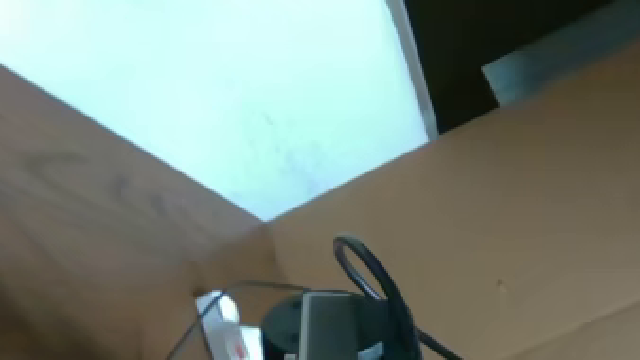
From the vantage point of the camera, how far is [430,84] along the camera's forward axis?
3.495 ft

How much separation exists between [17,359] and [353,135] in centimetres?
68.7

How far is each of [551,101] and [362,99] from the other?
1.223ft

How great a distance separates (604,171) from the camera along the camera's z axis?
101.6 centimetres

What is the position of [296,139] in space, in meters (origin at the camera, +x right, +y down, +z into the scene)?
(-0.035, -0.061, 0.960)

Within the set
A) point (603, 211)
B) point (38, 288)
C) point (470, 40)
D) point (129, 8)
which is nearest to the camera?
point (38, 288)

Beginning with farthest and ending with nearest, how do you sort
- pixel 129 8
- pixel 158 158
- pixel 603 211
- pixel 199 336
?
pixel 603 211
pixel 158 158
pixel 199 336
pixel 129 8

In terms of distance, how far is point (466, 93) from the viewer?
3.627 ft

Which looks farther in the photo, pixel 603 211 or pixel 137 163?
pixel 603 211

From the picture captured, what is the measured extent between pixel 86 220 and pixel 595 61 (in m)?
0.894

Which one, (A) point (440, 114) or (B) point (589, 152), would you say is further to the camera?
(A) point (440, 114)

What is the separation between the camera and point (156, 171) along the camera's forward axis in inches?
32.37

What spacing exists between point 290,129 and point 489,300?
437 millimetres

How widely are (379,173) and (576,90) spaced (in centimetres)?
37.2

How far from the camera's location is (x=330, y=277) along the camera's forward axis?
44.22 inches

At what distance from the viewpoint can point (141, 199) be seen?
0.737 metres

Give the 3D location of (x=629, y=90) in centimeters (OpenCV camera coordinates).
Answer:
(52.5, -15.1, 104.2)

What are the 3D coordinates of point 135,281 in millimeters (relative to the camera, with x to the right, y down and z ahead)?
(-191, 106, 636)

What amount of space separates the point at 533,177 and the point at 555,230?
0.328ft

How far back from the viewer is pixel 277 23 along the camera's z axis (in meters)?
0.699

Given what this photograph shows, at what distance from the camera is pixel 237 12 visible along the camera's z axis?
2.160 ft

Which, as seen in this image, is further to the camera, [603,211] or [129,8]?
[603,211]

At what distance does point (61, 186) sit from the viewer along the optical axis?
1.928 ft
